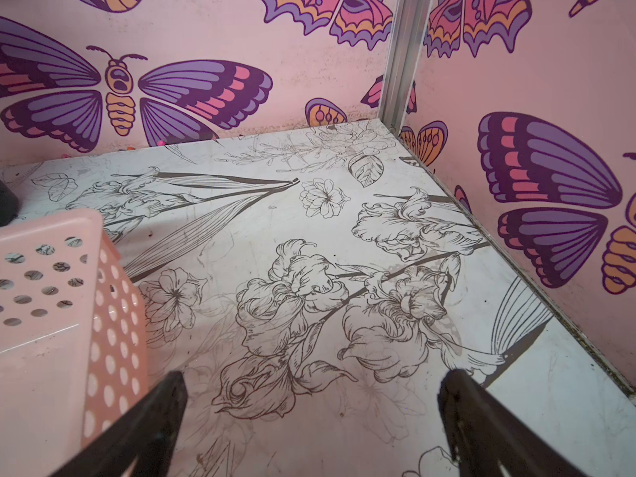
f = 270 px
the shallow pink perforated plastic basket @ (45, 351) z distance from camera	187mm
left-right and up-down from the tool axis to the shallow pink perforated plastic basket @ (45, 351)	190mm to the left / 64mm down
